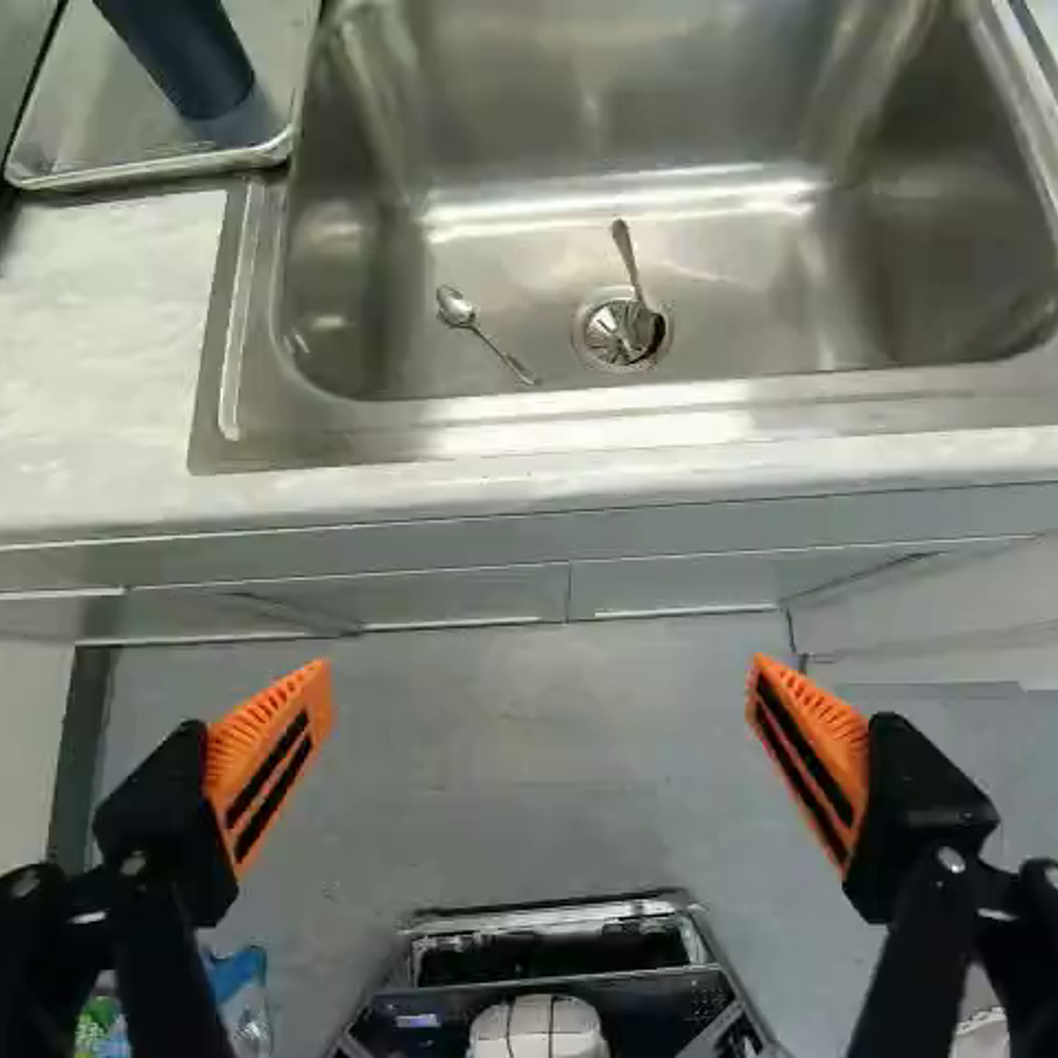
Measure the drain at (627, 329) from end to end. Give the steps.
True size ≈ 11.0 cm
Edges: (571, 329), (671, 329)
Size in the image = 671 - 571 = 100 px
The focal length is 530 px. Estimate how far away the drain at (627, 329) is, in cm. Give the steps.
Depth = focal length × true size / size in the image = 530 × 11.0 / 100 = 58.3 cm
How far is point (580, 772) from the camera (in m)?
1.08
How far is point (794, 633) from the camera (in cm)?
110.3
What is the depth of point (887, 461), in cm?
31.5
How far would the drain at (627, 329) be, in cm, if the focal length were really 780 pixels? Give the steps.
Depth = focal length × true size / size in the image = 780 × 11.0 / 100 = 85.8 cm
